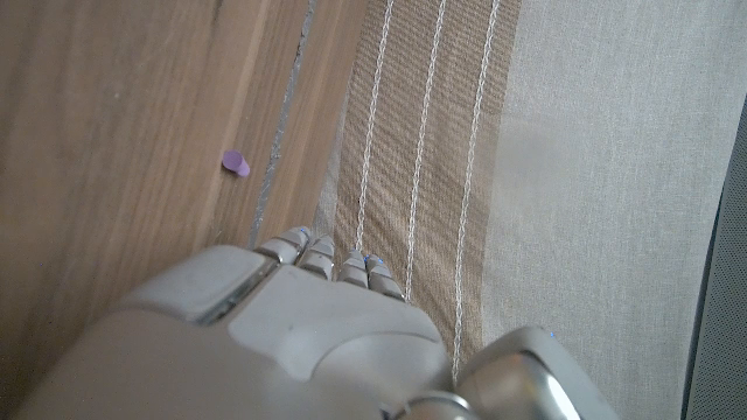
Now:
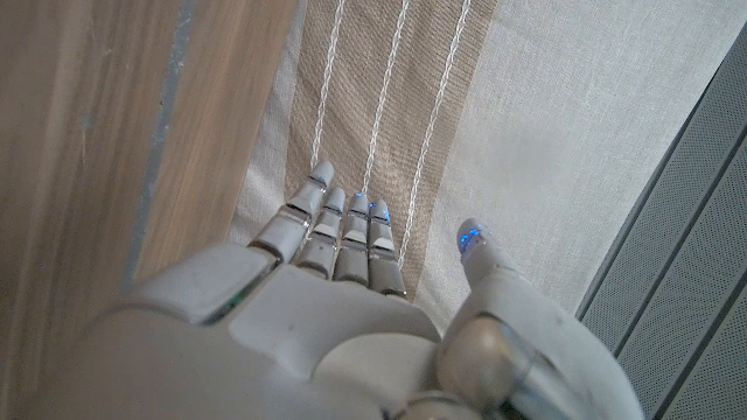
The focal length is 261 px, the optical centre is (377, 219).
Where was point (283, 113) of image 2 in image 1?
[328, 223]
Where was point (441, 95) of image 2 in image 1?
[468, 184]
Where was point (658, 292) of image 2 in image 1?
out of view
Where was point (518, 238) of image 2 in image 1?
[583, 311]
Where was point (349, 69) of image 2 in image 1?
[382, 178]
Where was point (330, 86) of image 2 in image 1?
[367, 195]
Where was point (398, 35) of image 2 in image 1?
[420, 144]
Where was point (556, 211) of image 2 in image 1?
[616, 277]
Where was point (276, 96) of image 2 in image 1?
[320, 212]
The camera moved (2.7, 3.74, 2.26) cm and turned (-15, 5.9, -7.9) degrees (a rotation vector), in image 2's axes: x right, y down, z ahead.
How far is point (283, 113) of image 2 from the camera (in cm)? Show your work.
Same point in image 1: (328, 223)
Lens distortion: small, but non-square pixels can throw off triangulation
Depth ≈ 47.8 cm
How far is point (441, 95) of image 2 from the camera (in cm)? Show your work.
Same point in image 1: (468, 184)
Lens distortion: small, but non-square pixels can throw off triangulation
Depth ≈ 50.3 cm
